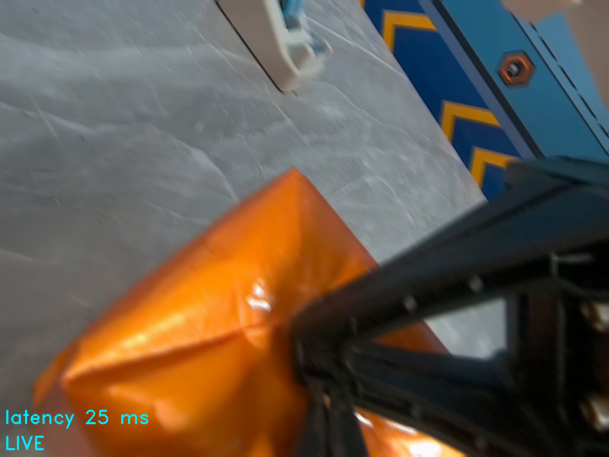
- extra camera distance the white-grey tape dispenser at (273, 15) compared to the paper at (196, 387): 0.236 m
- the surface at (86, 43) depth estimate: 0.252 m
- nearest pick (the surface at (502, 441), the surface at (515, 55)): The surface at (502, 441)
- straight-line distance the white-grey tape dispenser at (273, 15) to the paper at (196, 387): 0.311 m
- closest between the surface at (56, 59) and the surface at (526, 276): The surface at (526, 276)
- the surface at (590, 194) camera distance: 0.081 m
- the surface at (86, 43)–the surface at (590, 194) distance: 0.286 m
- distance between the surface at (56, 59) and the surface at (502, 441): 0.280 m
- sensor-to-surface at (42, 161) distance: 0.212 m
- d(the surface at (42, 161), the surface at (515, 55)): 0.554 m
